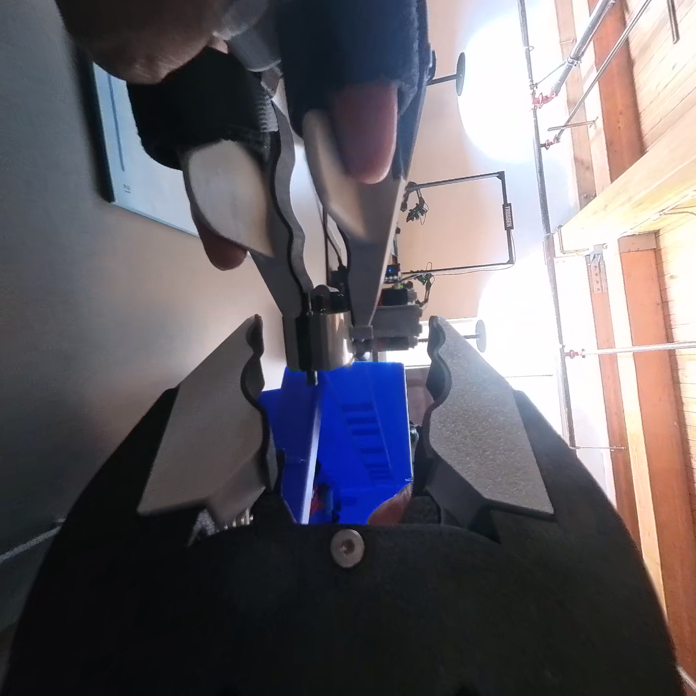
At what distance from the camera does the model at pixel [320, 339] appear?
That's 8.4 cm.
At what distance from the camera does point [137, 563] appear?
That's 5.1 cm.
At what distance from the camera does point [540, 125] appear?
That's 363.9 cm.
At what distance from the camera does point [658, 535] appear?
That's 275.9 cm.
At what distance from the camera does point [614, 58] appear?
That's 301.9 cm.
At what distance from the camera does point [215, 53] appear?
That's 8.5 cm.
